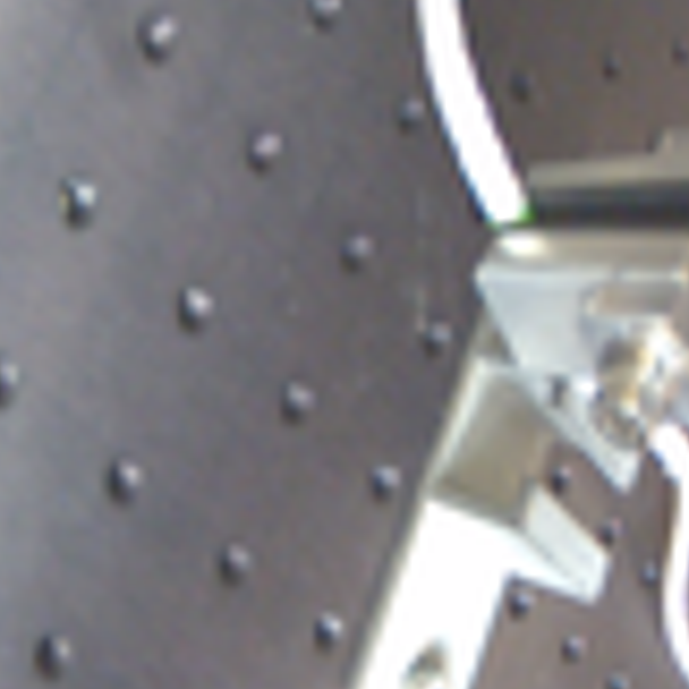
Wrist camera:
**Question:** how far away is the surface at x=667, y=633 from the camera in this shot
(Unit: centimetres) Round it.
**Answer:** Around 24 centimetres.

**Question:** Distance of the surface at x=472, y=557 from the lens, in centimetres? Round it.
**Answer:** Around 18 centimetres.

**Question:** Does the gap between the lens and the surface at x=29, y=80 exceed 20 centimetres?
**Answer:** Nope.

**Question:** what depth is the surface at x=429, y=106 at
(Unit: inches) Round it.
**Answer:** Around 7 inches.

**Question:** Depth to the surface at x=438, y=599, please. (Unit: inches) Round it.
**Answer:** Around 7 inches.

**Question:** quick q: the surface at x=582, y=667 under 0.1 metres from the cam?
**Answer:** Nope.

